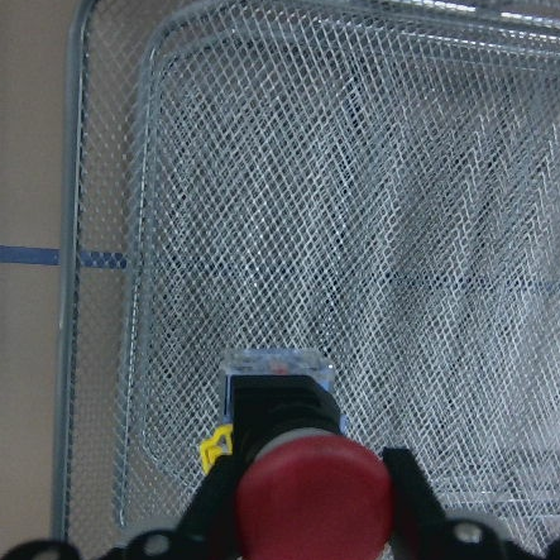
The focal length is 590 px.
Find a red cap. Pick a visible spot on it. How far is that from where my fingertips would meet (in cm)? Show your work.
Where the fingertips would meet: at (308, 484), depth ≈ 16.0 cm
Red cap: at (311, 499), depth ≈ 13.4 cm
Ahead = object depth - fingertip depth = 13.4 - 16.0 = -2.6 cm
Right of the fingertips ≈ -0.1 cm
Down from the fingertips ≈ -0.6 cm
Total distance = sqrt(ahead^2 + right^2 + down^2) = sqrt((-2.6)^2 + (-0.1)^2 + (-0.6)^2) = 2.7 cm
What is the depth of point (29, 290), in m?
0.356
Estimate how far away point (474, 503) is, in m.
0.398
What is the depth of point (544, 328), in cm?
38.8
